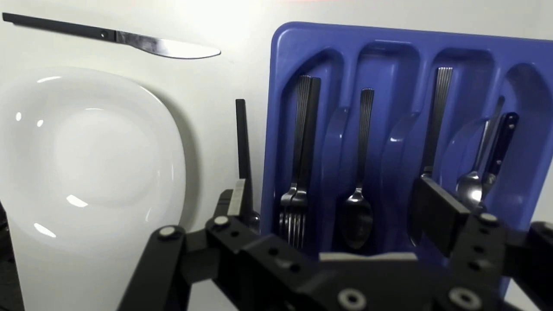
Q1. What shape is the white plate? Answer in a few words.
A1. Round and shallow

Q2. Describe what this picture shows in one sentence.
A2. A black gripper is over a white surface with a white plate, a black-handled knife and a blue cutlery tray holding forks, spoons and other utensils.

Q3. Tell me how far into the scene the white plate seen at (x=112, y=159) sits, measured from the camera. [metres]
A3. 0.344 meters

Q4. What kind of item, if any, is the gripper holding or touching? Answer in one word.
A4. Unclear

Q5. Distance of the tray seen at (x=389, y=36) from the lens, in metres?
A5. 0.260 meters

